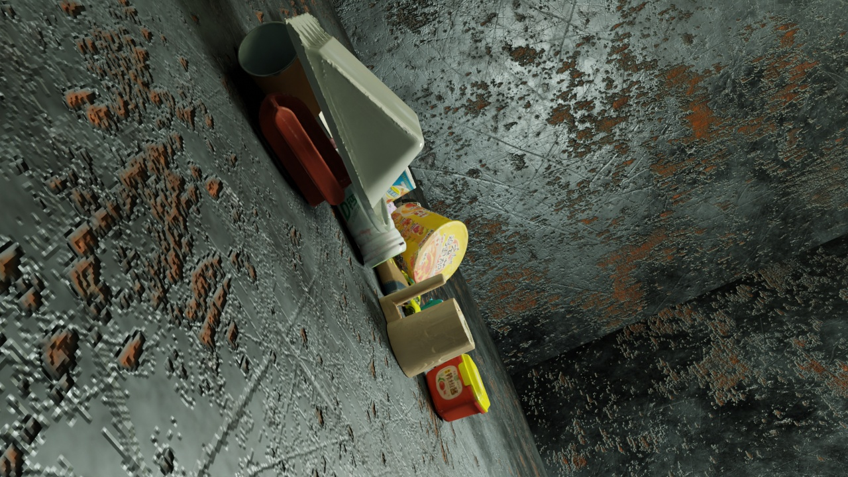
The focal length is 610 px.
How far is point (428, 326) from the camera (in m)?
0.835
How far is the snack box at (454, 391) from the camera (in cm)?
97.3
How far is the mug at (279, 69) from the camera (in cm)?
76.6
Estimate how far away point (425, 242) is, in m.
1.034
